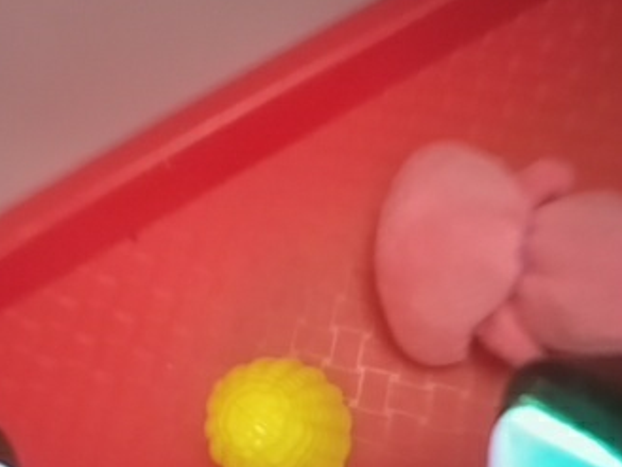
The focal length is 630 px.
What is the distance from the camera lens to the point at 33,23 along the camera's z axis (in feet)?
0.389

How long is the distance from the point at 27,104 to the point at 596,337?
127 millimetres

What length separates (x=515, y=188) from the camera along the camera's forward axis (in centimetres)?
13.0

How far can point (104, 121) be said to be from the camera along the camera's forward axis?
0.149 meters

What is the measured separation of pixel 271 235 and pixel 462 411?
2.45 inches

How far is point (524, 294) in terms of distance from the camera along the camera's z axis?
125 mm

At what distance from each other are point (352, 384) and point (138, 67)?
8.9cm

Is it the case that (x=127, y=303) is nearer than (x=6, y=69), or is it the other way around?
(x=6, y=69)

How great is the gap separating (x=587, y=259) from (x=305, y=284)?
65 mm

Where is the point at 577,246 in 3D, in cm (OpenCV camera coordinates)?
(5.1, 0.3, 12.1)

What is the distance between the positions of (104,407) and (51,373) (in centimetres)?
1.7

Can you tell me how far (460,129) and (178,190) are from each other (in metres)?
0.076

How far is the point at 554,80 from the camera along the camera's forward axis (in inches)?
6.75

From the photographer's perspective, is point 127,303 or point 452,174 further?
point 127,303

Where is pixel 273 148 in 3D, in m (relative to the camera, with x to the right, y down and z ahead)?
(-0.010, -0.023, 0.166)

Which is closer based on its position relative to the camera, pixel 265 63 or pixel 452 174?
pixel 452 174

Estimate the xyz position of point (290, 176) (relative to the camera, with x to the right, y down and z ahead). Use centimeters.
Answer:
(-0.5, -1.5, 16.5)

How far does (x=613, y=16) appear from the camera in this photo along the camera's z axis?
0.177 metres

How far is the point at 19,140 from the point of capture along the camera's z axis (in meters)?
0.140

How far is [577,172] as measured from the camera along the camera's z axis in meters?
0.163

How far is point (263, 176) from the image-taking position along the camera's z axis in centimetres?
16.5
